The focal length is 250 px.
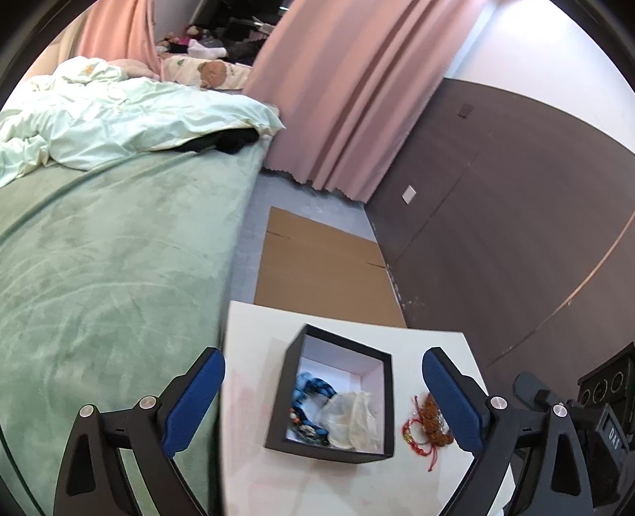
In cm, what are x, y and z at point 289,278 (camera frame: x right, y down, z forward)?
(-11.0, 8.1, 98.2)

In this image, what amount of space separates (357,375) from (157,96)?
1.055m

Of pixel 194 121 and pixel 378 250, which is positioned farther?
pixel 378 250

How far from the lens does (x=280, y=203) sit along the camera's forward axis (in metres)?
1.378

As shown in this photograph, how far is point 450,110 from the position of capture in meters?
1.096

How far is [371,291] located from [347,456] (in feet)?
3.253

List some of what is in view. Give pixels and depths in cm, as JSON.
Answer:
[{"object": "black box", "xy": [279, 402], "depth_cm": 18.6}, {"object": "white tabletop", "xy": [255, 463], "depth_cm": 15.7}]

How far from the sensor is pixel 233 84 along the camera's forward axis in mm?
1197

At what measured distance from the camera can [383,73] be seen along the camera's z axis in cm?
111.6

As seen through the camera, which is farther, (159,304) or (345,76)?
(345,76)

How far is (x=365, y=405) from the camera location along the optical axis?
0.201 metres

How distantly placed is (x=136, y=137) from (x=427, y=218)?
117.9 centimetres

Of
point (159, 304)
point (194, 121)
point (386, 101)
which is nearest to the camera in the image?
point (159, 304)

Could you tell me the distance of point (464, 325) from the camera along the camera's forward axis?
764mm

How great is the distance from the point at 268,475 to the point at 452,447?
0.822ft

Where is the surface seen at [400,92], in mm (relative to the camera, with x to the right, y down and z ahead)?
(485, -995, 1204)

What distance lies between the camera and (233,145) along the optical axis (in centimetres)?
57.4

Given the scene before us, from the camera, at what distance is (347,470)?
0.590 feet
